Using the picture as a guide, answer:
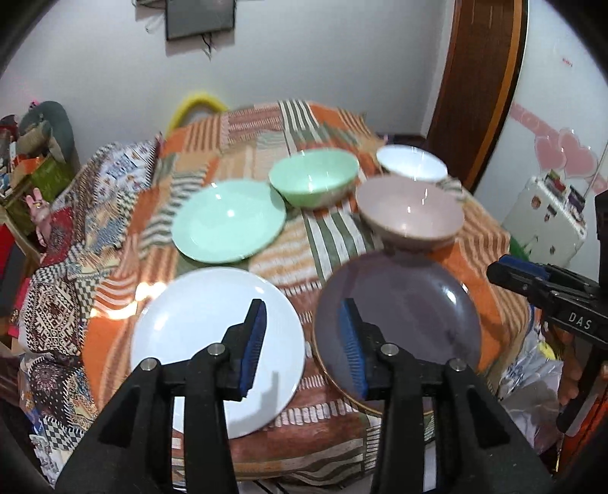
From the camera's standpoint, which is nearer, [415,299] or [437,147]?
[415,299]

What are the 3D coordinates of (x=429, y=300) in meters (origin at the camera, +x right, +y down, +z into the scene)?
(0.141, 0.062, 0.234)

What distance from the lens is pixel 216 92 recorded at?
114.1cm

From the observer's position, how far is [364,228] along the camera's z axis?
298 mm

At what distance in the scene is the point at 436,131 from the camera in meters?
1.857

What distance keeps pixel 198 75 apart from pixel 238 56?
10.58 inches

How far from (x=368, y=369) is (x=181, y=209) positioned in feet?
1.242

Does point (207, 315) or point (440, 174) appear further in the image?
point (440, 174)

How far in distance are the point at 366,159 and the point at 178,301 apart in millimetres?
438

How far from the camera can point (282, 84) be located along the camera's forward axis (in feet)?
4.203

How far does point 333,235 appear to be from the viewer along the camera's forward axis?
0.298m

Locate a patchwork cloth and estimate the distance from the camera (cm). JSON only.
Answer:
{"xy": [236, 125], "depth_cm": 65.5}

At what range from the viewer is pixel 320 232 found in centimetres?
30.6

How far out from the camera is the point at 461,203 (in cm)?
37.0

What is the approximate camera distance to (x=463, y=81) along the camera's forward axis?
4.321 ft

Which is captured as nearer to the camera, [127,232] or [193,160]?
[127,232]

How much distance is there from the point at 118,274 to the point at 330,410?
437mm

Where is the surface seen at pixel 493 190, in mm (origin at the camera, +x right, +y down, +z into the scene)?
(1153, -336, 1058)
